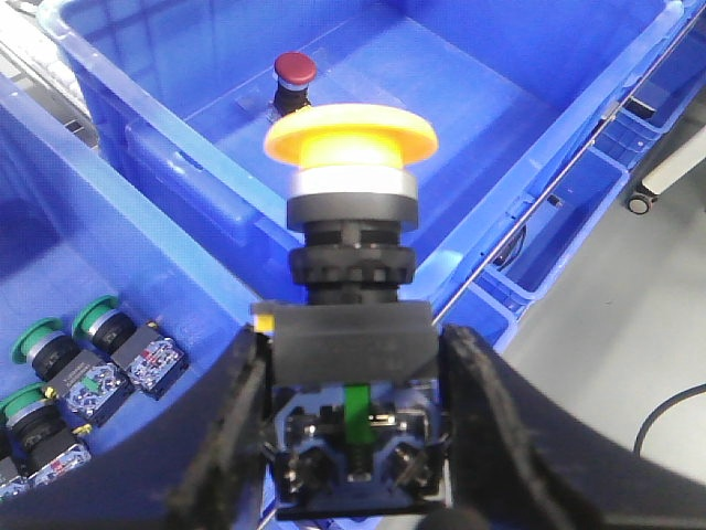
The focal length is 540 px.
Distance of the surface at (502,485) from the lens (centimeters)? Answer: 8.4 centimeters or so.
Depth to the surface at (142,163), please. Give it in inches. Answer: 13.8 inches from the camera.
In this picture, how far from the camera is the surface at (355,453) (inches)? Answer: It's roughly 4.2 inches from the lens.
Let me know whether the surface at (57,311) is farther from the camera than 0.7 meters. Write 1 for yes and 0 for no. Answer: 0
